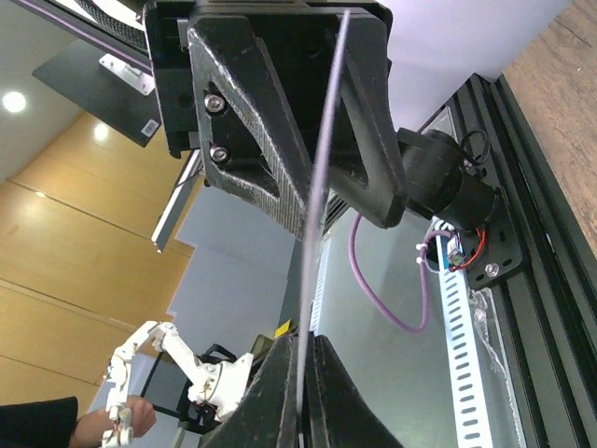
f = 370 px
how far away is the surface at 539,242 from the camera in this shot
I'd say 36.2 cm.

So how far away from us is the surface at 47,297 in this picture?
Maybe 296.7 cm.

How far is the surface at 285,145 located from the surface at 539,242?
Straight line: 36.2 cm.

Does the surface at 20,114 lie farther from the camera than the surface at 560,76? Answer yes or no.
Yes.

